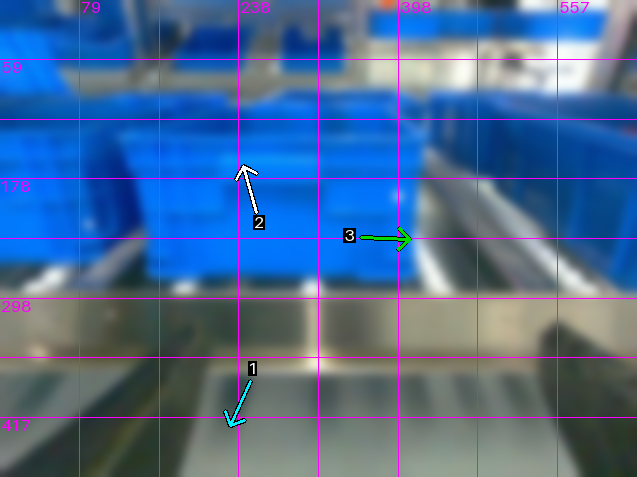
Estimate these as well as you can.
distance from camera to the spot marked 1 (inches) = 28.6
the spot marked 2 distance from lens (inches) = 16.7
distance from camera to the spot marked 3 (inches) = 18.6
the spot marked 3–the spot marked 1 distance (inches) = 19.0
